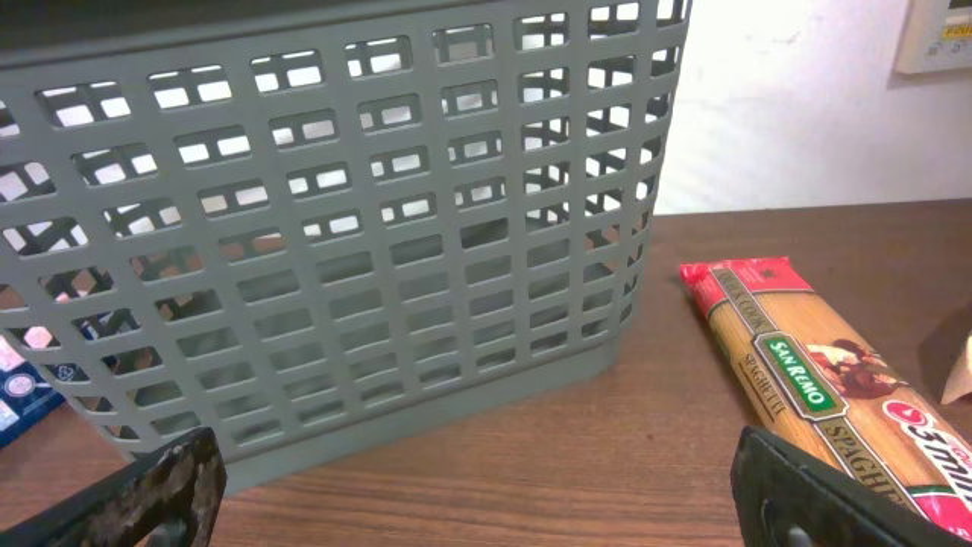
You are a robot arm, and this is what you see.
In the wrist camera view, aligning the jaws with the basket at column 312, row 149 takes a move of 7.2 cm to the left and 3.2 cm up.
Only counting the approach direction, the basket is forward of the fingertip plane by 13.6 cm.
